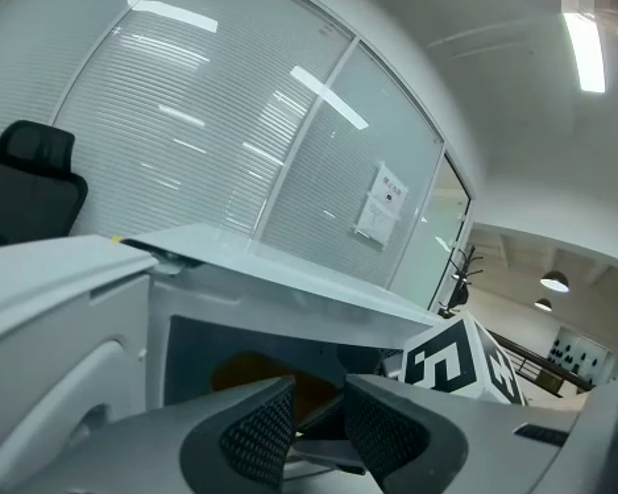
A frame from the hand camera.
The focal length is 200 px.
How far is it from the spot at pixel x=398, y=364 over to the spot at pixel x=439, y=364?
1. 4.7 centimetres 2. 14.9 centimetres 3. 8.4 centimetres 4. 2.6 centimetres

1

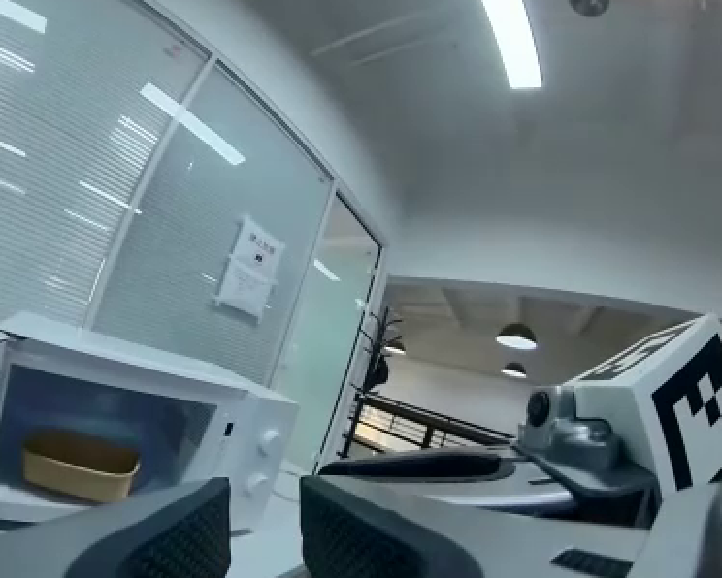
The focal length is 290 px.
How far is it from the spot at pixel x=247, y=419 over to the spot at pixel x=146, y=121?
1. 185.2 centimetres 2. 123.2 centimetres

2

